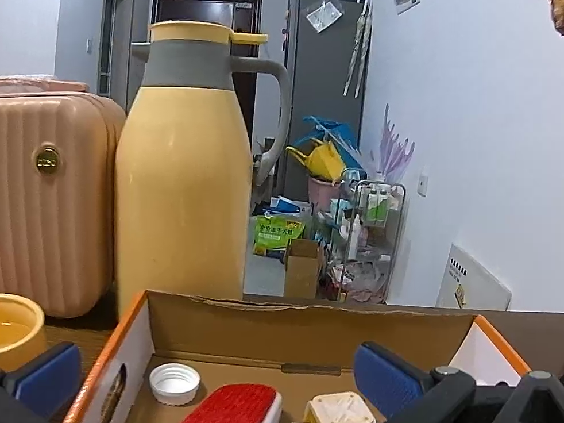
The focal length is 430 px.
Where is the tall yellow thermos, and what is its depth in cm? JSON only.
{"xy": [184, 179], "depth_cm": 38.2}
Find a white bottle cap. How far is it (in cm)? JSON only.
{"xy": [175, 384], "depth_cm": 34.4}
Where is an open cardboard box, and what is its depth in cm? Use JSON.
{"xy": [307, 316], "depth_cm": 37.7}
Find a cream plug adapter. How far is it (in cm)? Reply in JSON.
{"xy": [339, 412], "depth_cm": 28.8}
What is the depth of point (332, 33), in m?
2.62
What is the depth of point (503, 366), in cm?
29.9
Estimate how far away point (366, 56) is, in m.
2.63
